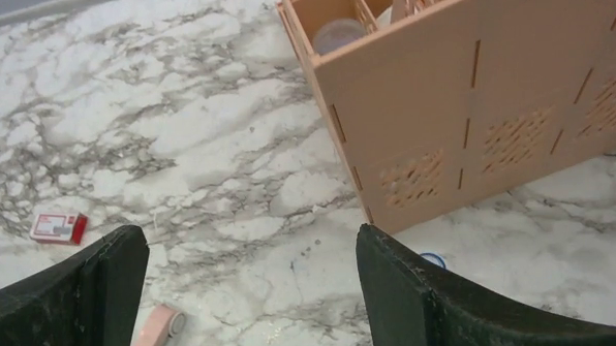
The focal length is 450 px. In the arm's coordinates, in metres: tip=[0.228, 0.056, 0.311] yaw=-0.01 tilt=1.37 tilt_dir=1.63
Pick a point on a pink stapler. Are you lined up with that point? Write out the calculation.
Pink stapler: at (154, 344)
Where the gripper would land if lowered straight down: (367, 344)
Offset right in the picture ≈ -0.199 m
Offset up in the picture ≈ 0.003 m
Picture right, in the arm's axes = (cos(yaw), sin(yaw)) = (cos(-0.01), sin(-0.01)) = (1.000, -0.010)
Picture up, in the arm's axes = (-sin(yaw), cos(yaw)) = (0.010, 1.000)
Move = offset right · picture right + offset up · picture up = -0.199 · (1.000, -0.010) + 0.003 · (0.010, 1.000) = (-0.199, 0.005) m
Target = tip + move = (0.228, 0.056) + (-0.199, 0.005) = (0.029, 0.061) m
Distance to move = √((-0.199)² + 0.005²) = 0.199 m
Lined up (within 0.02 m)? 0.199 ≥ 0.02, so no
